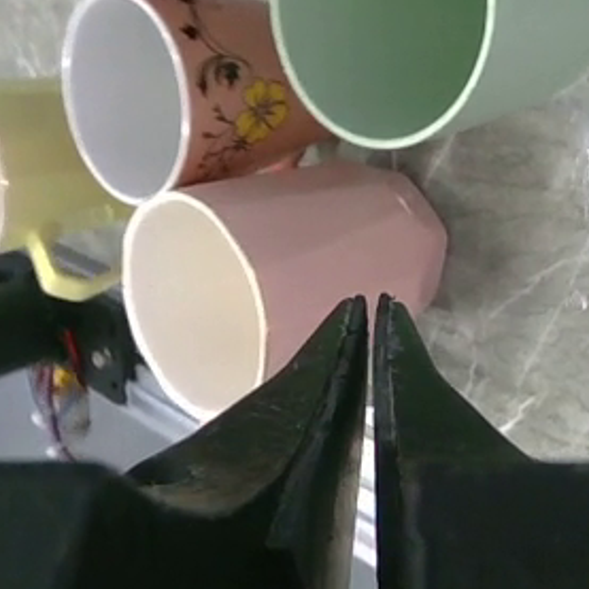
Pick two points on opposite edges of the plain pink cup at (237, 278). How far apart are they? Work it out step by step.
True size: about 12.2 cm
Opposite edges: (133, 332), (415, 188)
Size in pixels = sqrt((415 - 133)^2 + (332 - 188)^2) = 317 px
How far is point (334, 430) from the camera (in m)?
0.089
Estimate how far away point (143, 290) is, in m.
0.313
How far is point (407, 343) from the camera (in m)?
0.117
